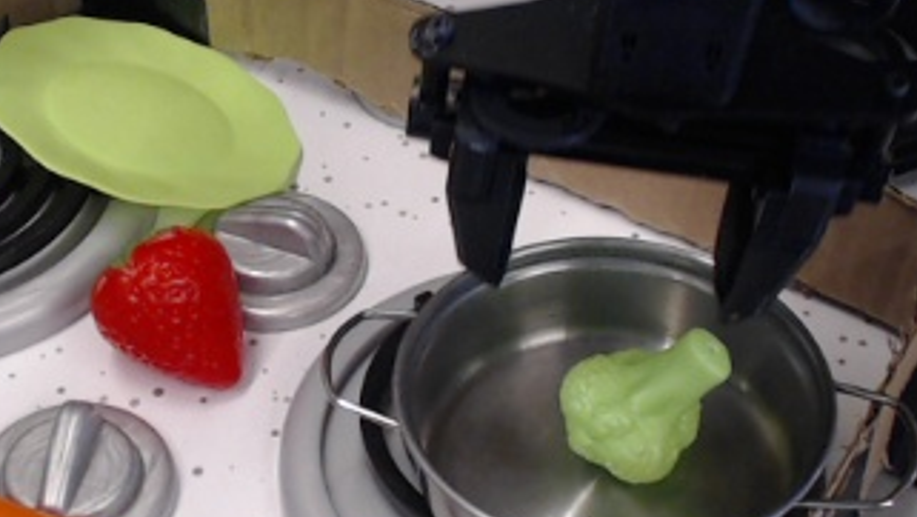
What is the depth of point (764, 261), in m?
0.374
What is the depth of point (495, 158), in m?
0.365
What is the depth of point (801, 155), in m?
0.357
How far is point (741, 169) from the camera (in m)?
0.367
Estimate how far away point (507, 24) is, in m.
0.361
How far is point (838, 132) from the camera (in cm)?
35.7
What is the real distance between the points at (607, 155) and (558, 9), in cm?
3.3
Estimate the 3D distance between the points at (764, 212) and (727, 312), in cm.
3.7
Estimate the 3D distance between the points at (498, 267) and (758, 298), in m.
0.058
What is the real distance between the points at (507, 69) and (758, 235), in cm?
6.6
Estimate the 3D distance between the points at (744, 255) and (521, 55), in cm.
6.9
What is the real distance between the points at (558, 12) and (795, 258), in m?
0.073
